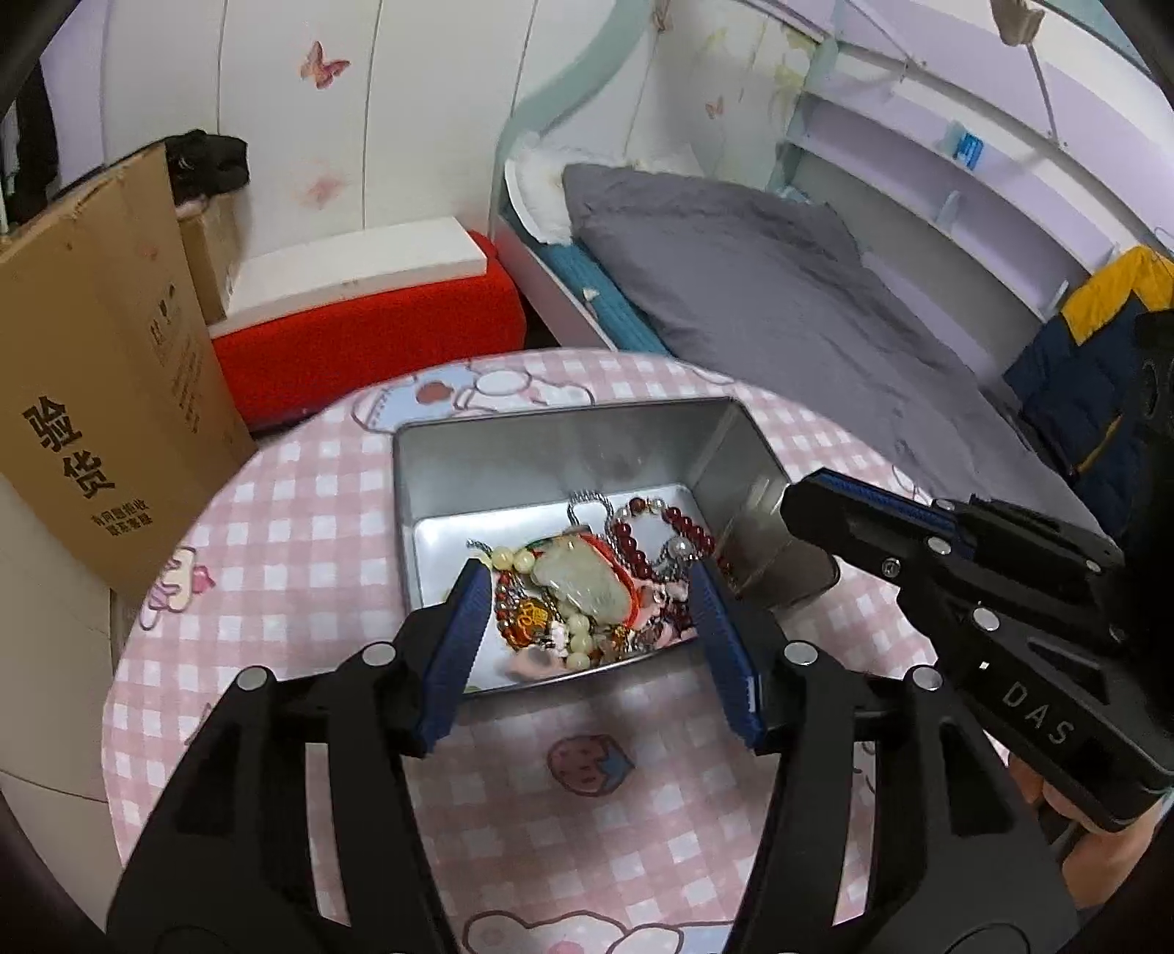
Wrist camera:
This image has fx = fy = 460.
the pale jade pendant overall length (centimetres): 4
